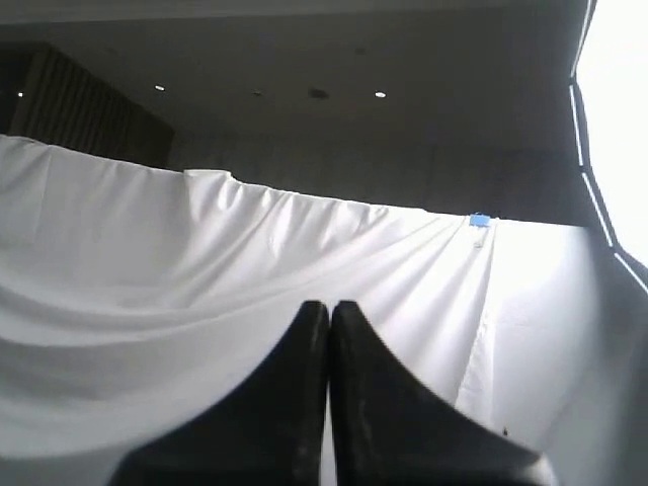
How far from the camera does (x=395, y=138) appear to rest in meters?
4.355

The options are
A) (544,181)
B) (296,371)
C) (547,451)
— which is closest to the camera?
(296,371)

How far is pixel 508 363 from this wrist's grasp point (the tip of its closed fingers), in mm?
1338

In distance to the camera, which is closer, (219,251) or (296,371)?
(296,371)

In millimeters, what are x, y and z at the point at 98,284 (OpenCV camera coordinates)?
(-717, 195, 1603)

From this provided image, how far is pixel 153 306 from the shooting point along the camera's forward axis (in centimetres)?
153.2

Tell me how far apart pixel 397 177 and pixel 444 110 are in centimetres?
80.0

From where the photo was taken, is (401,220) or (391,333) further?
(401,220)

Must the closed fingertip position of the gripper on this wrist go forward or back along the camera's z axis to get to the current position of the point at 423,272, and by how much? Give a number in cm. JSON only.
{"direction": "forward", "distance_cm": 129.2}

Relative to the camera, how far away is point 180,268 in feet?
5.063

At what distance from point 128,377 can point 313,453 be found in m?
1.600

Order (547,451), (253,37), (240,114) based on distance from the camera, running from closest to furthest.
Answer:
(547,451) < (253,37) < (240,114)

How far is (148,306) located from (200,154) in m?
3.712

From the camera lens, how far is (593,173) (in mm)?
1322

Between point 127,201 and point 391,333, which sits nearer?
point 391,333

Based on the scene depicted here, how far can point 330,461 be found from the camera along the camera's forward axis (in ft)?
4.387

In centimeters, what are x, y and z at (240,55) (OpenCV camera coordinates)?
(-61.1, -123.4, 368.9)

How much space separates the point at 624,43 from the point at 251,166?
394.8 centimetres

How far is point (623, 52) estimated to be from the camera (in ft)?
3.643

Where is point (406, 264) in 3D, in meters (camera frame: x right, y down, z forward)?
(0.238, 0.120, 1.428)

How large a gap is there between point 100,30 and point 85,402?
317.2cm

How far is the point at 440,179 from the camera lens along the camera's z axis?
4.268 m

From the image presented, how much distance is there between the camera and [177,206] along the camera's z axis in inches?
63.04

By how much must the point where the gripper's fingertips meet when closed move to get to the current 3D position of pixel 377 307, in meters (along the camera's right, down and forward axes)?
(0.149, 0.204, 1.284)

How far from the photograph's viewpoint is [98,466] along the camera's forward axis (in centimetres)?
143.6

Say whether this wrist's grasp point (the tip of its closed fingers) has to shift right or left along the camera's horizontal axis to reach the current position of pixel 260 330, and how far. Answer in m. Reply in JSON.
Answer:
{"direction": "left", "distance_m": 0.184}

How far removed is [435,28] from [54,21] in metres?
2.731
